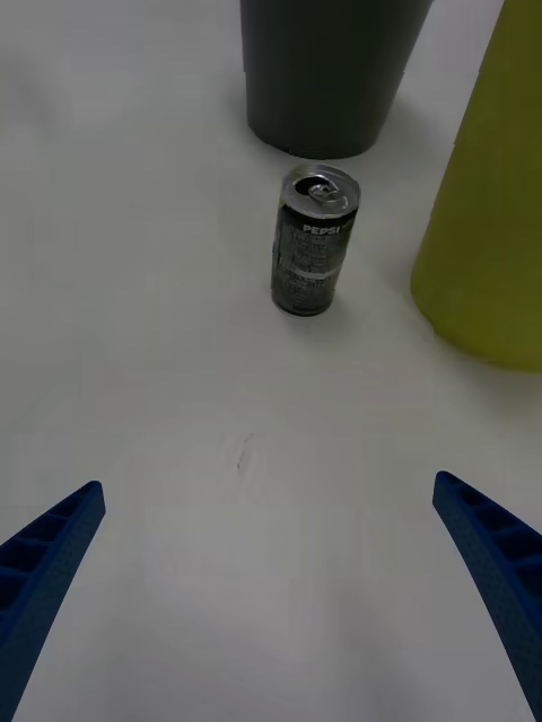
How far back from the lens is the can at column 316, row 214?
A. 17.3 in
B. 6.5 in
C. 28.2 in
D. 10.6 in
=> D.
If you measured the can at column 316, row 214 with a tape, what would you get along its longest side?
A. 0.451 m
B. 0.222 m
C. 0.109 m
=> C.
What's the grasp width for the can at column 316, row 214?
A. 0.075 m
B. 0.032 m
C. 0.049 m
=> C.
